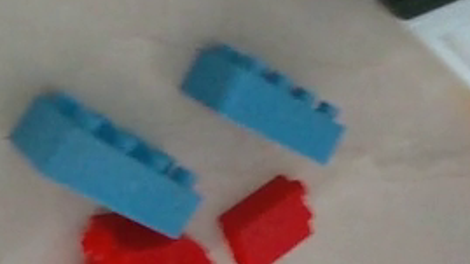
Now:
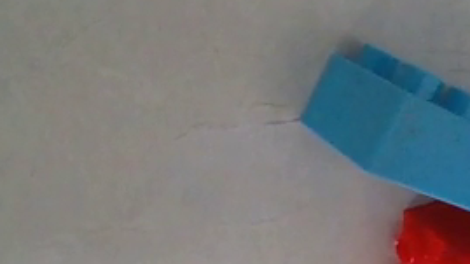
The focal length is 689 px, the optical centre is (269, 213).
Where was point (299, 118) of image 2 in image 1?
[8, 136]
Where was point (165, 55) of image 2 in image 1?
out of view
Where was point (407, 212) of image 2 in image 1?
[92, 218]
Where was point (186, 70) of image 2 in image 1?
out of view
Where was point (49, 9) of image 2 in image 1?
out of view
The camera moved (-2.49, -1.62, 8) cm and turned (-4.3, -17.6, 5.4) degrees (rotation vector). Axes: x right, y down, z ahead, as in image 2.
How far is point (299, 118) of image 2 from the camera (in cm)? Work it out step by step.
Same point in image 1: (8, 136)
Lens distortion: small
Corrected for the turn = (8, 136) rotated by (4.3, 17.6, -5.4) degrees = (222, 104)
Parallax in x = 222 - 299 = -77 px
Pixels from centre = 222 - 269 = -47 px
Depth = (focal length × move right - pixels from centre × move ahead) / parallax = (689 × (-2.49) - (-47) × 8) / (-77) = (-1715.61 - (-376)) / (-77) = -1339.61 / (-77) = 17.4 cm
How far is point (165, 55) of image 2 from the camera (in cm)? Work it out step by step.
Same point in image 1: out of view, so can't triangulate
Depth by eye ≈ 14.9 cm
